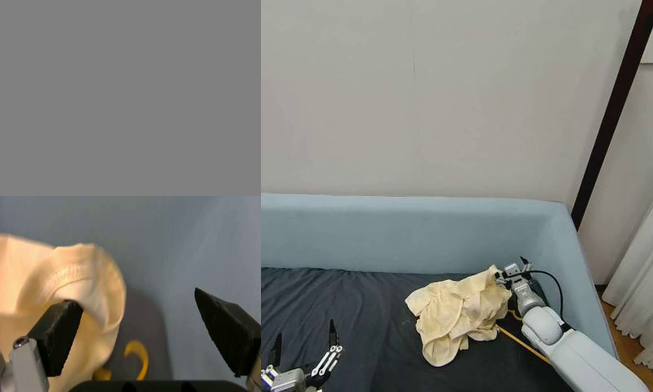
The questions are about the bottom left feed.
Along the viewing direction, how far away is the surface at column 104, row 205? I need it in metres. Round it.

About 0.34 metres from the camera.

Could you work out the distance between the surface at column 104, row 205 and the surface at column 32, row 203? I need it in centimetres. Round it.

19 centimetres or so.

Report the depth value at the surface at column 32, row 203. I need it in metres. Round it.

0.35 metres, roughly.

